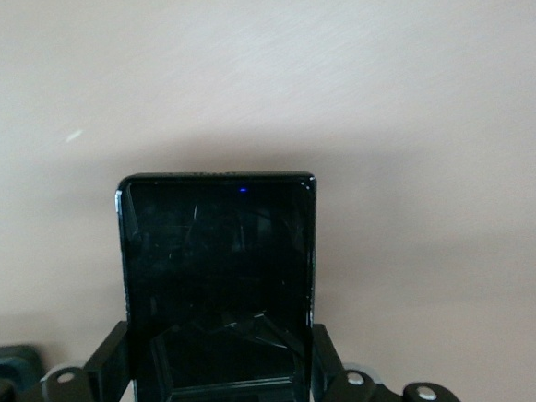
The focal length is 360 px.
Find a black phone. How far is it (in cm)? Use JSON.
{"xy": [219, 245], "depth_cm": 12.2}
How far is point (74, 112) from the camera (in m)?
0.179
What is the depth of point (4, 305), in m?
0.207
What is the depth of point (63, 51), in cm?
17.2
